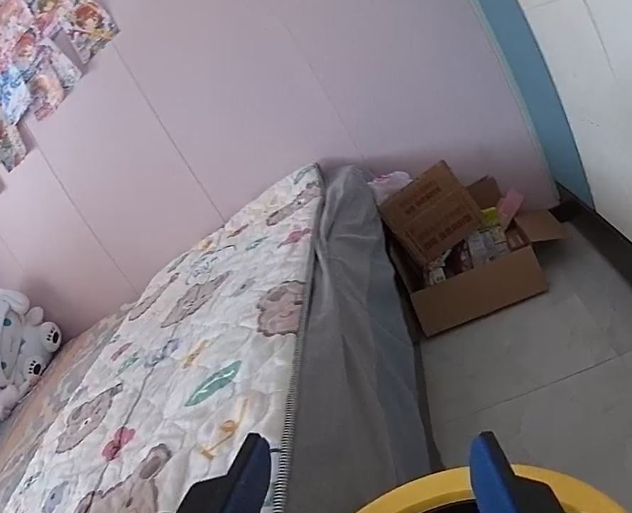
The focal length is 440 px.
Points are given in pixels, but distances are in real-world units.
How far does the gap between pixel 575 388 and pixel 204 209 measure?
1.468 metres

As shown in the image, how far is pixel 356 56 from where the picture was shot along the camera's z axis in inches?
55.66

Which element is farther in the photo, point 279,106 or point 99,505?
point 279,106

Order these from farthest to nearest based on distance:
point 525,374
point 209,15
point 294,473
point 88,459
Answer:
point 209,15 → point 525,374 → point 88,459 → point 294,473

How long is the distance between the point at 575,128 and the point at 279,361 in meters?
0.990

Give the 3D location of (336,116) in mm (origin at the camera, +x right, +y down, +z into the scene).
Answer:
(62, -508, 1517)

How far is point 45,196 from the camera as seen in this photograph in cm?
180.2

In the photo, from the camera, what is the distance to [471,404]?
1.029m

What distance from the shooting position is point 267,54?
1.452 meters

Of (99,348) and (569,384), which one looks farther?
(99,348)

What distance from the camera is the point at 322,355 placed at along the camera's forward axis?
570 mm

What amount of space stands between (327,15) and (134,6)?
2.498 ft

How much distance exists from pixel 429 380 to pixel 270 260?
0.598 m

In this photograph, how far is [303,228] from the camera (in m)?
1.040

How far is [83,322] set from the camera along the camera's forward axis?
2.085 m

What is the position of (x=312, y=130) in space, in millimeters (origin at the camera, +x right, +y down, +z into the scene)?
(-22, -463, 1551)

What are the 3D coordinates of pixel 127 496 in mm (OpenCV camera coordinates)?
(-252, 289, 456)

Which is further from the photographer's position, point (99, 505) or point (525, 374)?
point (525, 374)

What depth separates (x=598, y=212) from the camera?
1.094 m

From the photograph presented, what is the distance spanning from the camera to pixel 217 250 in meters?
1.413

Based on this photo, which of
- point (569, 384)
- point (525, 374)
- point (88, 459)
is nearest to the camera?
point (88, 459)

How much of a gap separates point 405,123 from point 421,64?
0.226 m

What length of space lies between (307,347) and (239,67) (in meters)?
1.252
